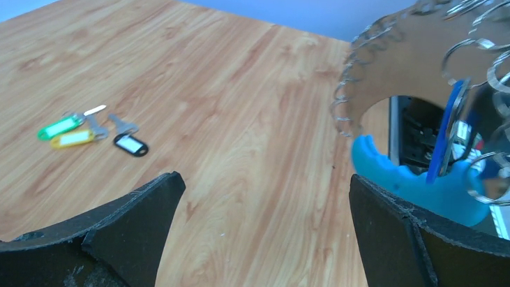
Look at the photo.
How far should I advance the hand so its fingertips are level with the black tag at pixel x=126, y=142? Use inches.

6.0 in more.

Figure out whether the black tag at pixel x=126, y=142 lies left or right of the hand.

Left!

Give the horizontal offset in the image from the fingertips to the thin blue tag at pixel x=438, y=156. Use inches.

Roughly 3.7 in to the right for the thin blue tag at pixel x=438, y=156.

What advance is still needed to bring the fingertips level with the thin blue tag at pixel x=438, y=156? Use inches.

Close to 0.6 in.

